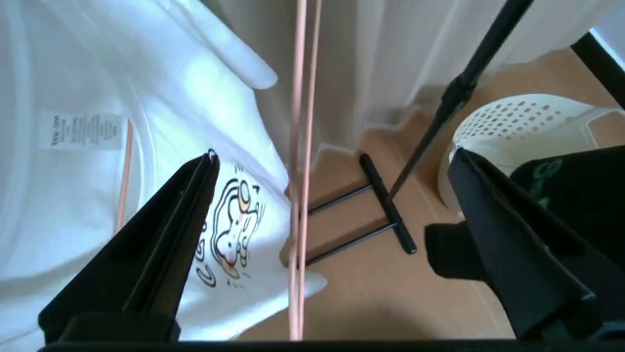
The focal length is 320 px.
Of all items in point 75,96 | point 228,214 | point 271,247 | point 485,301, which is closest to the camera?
point 75,96

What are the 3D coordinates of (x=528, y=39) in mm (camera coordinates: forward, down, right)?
(1082, -465, 751)

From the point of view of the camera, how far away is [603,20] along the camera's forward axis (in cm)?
115.4

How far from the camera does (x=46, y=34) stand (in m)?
0.193

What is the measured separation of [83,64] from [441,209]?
3.756 ft

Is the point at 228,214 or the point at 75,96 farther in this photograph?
the point at 228,214

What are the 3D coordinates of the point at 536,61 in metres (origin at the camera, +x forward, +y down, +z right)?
(1.294, -0.468, 0.929)

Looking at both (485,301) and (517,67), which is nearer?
(485,301)

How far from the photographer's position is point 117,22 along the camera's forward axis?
24.9 cm

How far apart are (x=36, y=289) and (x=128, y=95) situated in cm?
15.1

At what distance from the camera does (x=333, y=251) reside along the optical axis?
3.738 ft

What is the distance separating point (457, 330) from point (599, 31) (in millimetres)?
1211

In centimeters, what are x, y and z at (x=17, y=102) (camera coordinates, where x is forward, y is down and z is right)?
(17.6, -4.1, -16.2)

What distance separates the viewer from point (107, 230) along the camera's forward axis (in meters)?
0.232

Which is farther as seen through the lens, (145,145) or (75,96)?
(145,145)

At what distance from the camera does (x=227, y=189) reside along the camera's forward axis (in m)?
0.444

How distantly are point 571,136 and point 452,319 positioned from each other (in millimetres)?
668

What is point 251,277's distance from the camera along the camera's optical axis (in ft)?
1.679

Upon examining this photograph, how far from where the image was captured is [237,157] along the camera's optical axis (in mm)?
503

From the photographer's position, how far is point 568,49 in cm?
129.1

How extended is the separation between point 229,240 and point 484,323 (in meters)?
0.961

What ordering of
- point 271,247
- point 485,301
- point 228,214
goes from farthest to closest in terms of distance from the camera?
1. point 485,301
2. point 271,247
3. point 228,214

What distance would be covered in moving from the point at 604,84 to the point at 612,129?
7.50 inches
